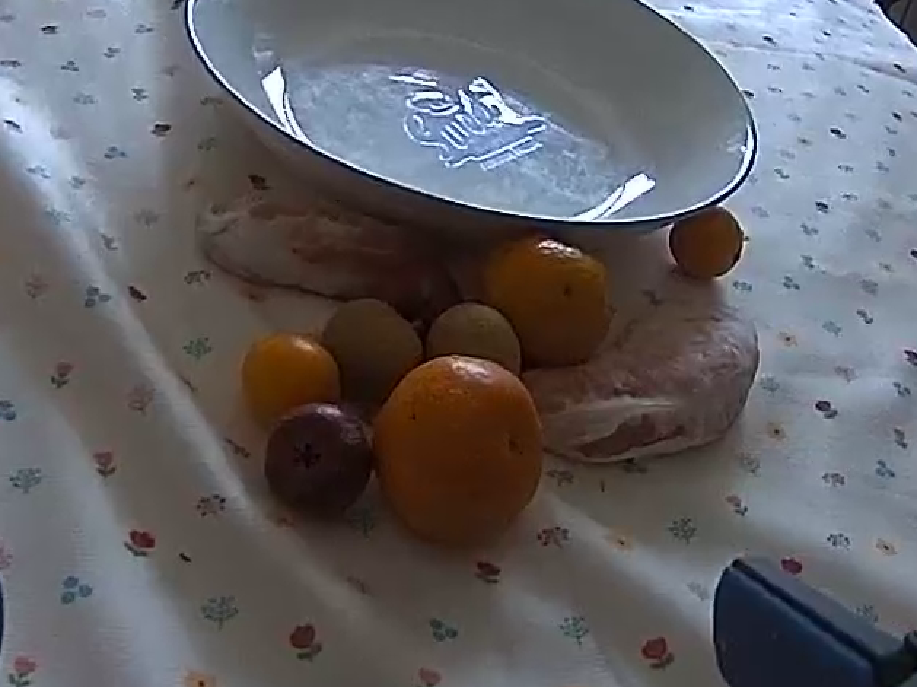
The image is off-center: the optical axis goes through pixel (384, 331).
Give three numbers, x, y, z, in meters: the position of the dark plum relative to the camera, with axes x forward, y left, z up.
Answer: (0.247, 0.010, -0.034)
